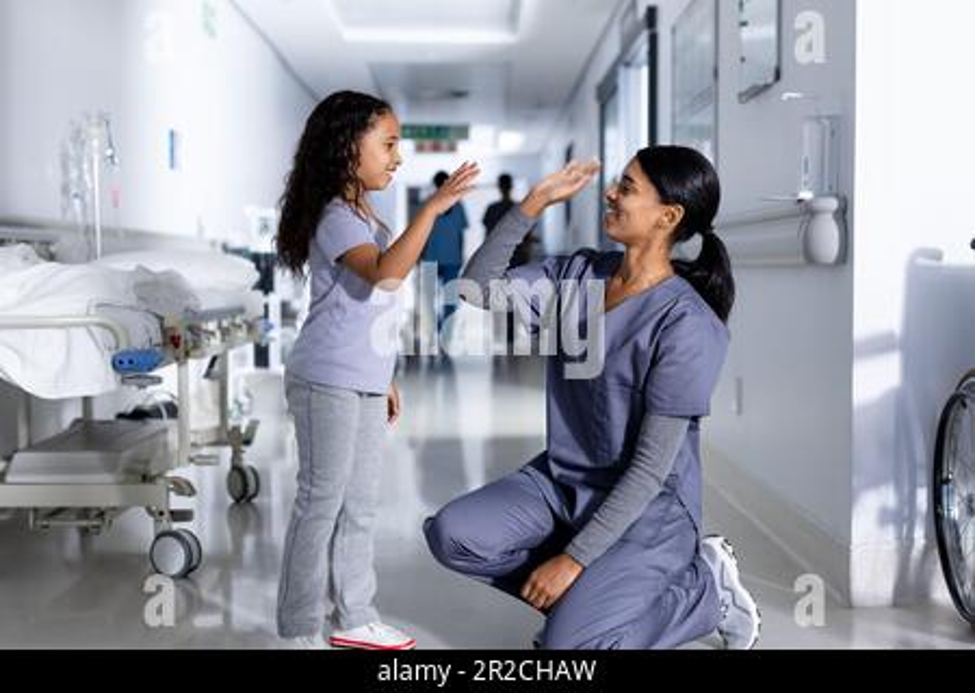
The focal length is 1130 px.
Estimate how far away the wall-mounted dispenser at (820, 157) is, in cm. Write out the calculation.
Opposite edges: (820, 114), (817, 197)
Actual size ≈ 21.8 cm
Size in pixels = √((820 - 817)² + (197 - 114)²) = 83 px
Depth = focal length · actual size / size in pixels = 1130 · 21.8 / 83 = 296.8 cm
